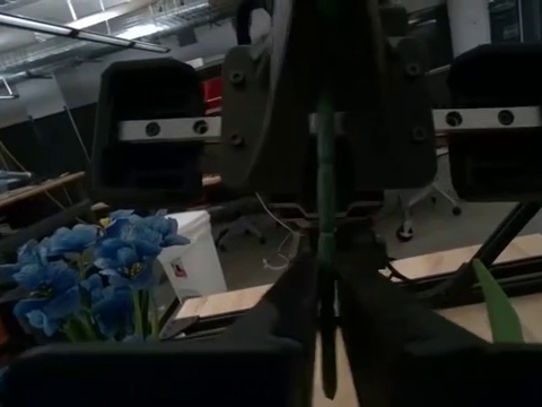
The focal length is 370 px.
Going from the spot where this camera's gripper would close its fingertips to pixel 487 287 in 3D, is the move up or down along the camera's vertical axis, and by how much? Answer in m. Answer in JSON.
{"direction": "down", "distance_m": 0.021}

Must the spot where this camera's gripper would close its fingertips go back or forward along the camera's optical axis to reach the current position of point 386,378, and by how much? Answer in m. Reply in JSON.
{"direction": "back", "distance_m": 0.042}

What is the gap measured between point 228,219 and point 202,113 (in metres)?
3.582

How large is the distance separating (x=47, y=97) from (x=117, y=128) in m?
5.269

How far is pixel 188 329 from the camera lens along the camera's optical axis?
27.12 inches

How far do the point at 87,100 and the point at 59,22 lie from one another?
0.928 meters

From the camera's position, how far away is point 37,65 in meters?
4.537

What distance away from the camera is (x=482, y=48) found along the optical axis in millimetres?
149

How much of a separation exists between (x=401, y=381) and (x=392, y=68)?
12.0cm

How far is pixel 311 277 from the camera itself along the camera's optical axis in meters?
0.085

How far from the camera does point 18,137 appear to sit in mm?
4609

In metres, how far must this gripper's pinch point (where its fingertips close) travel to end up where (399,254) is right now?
2.482

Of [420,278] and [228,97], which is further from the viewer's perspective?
[420,278]

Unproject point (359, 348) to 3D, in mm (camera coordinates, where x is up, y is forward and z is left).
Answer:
(-33, 82, -20)

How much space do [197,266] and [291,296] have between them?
2.487 metres

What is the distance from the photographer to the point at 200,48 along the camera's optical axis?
457.5 cm

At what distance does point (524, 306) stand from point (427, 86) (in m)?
0.520

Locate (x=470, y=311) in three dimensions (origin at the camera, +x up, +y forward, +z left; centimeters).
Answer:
(-16.4, 53.0, -30.3)

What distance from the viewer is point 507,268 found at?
22.35 inches

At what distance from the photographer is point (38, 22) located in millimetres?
3575

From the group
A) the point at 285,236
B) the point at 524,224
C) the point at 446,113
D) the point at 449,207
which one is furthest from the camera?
the point at 285,236

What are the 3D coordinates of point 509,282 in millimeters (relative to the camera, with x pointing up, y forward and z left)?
(-124, 544, -377)

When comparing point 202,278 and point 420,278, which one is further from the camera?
point 202,278

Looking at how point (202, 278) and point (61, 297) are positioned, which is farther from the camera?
point (202, 278)

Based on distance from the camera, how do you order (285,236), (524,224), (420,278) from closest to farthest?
(524,224)
(420,278)
(285,236)

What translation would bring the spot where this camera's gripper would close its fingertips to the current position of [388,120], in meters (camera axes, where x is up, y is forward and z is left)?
(0.052, 0.029, -0.027)

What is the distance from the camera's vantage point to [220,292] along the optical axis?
103.64 inches
